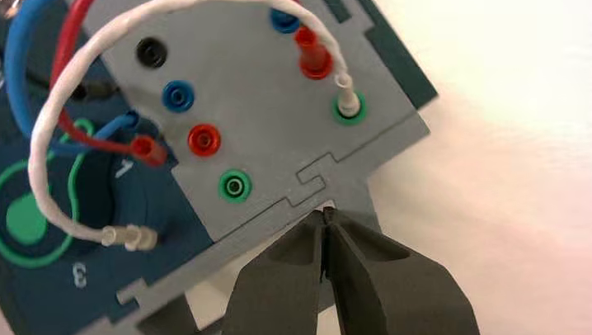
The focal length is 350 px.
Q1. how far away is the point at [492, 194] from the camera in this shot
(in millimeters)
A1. About 208 mm

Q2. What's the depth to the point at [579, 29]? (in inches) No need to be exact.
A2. About 8 in

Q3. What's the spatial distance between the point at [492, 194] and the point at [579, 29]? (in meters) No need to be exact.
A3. About 0.11 m

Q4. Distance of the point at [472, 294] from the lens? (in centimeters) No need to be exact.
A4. About 21 cm

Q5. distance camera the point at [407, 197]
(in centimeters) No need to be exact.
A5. About 22 cm

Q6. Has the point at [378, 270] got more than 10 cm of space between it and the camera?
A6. No

